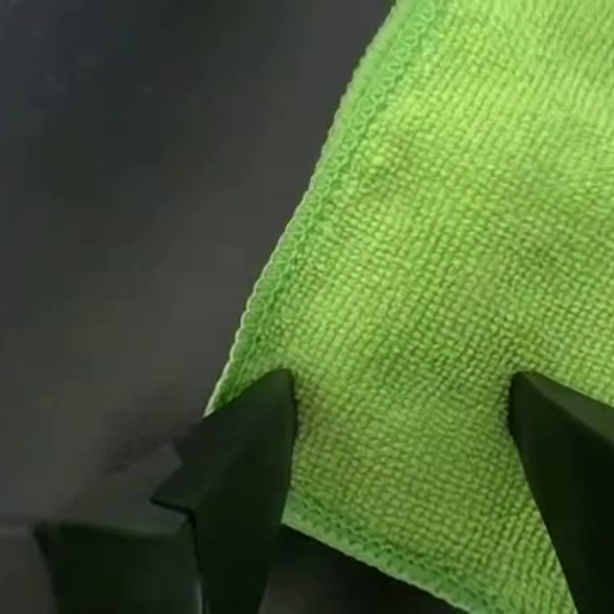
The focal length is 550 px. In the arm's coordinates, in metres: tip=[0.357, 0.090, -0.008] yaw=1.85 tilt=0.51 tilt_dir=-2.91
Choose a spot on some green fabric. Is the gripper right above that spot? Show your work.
Green fabric: at (599, 207)
Going straight down, the gripper lands at: (406, 408)
Error right in the picture ≈ 0.041 m
Error up in the picture ≈ 0.041 m
Picture right, in the arm's axes = (cos(yaw), sin(yaw)) = (cos(1.85), sin(1.85)) = (-0.276, 0.961)
Picture up, in the arm's axes = (-sin(yaw), cos(yaw)) = (-0.961, -0.276)
Move = error right * picture right + error up * picture up = 0.041 * (-0.276, 0.961) + 0.041 * (-0.961, -0.276) = (-0.051, 0.028) m
Goal = tip + move = (0.357, 0.090) + (-0.051, 0.028) = (0.306, 0.118) m
Distance to move = sqrt((-0.051)^2 + 0.028^2) = 0.058 m
Lined up (within 0.02 m)? 0.058 >= 0.02, so no
